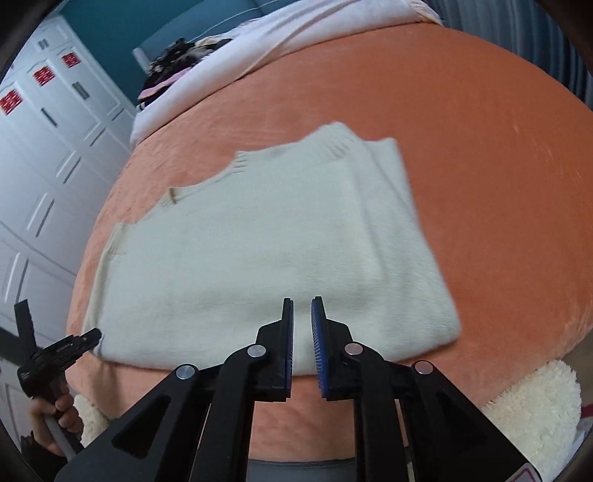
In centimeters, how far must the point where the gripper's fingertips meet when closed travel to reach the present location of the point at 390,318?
5.9

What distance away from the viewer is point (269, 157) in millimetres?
282

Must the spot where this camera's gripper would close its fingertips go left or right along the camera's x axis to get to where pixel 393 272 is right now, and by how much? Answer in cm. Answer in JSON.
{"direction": "right", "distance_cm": 6.5}

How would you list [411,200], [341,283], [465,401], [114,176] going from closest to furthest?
[465,401] < [341,283] < [411,200] < [114,176]

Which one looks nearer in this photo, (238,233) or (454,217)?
(454,217)

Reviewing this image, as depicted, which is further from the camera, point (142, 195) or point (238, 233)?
point (142, 195)

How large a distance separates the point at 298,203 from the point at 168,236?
189 mm

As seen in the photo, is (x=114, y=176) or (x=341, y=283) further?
(x=114, y=176)

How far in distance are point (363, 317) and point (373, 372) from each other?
3.17 inches

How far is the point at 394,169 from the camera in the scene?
0.204 m

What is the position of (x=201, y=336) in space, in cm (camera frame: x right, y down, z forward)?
(-8.5, 7.6, 18.0)

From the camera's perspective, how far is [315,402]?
0.142 meters

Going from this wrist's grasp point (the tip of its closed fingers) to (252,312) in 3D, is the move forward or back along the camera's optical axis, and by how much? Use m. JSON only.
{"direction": "forward", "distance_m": 0.045}

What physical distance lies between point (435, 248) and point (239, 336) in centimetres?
17.1

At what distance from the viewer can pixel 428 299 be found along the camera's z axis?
0.431ft

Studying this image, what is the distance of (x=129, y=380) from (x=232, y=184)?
11.94 inches

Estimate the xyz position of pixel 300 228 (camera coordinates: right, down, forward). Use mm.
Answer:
(2, -18, 197)

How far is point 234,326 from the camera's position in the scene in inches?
6.87

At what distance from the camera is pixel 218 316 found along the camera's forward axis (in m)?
0.184

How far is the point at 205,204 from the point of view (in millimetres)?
279

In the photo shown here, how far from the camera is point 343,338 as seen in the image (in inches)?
3.42

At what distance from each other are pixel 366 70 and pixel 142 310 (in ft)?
1.983

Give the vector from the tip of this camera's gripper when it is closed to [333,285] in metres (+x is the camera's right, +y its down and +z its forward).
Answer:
(0.024, -0.012, 0.029)

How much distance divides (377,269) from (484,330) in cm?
9.7

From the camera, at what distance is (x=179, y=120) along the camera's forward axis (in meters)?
0.720

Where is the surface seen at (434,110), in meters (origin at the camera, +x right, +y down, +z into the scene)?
(0.196, -0.199, 0.240)

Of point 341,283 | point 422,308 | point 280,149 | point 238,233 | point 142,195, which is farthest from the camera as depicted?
point 142,195
